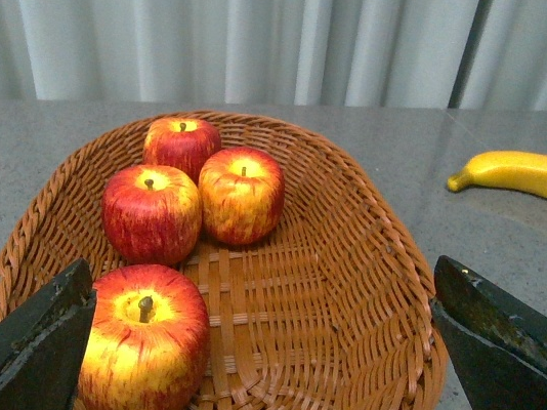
**What is the distance that the fingertips are from the glossy red-and-yellow apple at (241,178)? A rough figure will do.**
19 cm

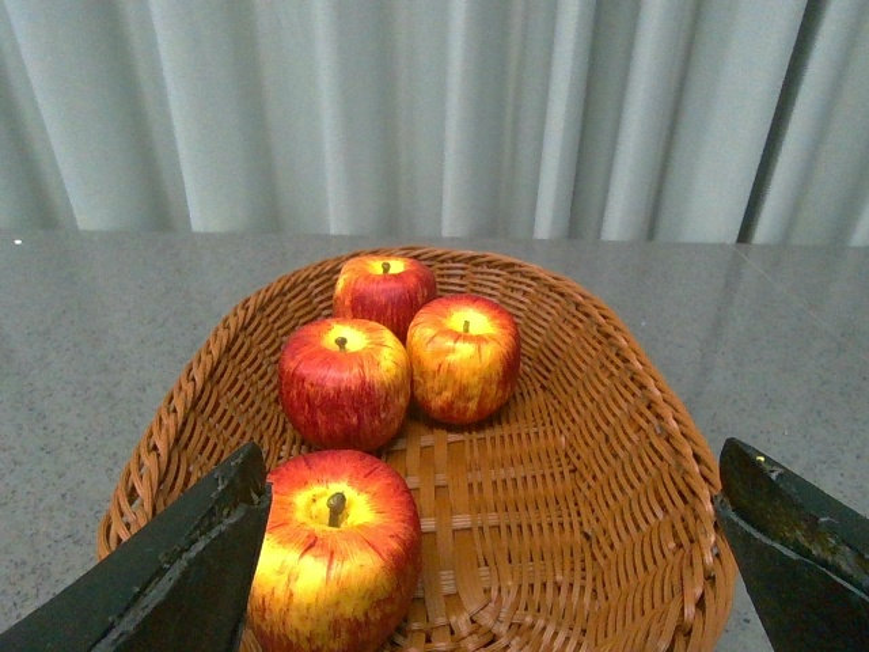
**What is the distance that the fingertips are from the glossy red-and-yellow apple at (463,338)? A rough figure will do.**
19 cm

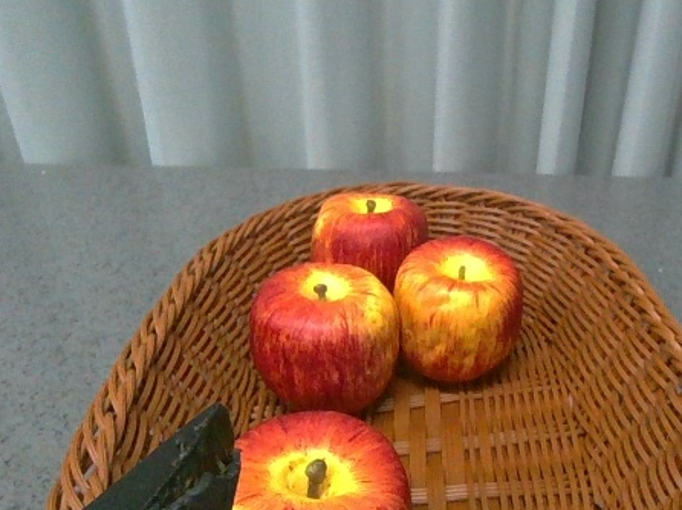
**What is the distance that the fingertips are from the glossy red-and-yellow apple at (459,284)? A rough figure will do.**
19 cm

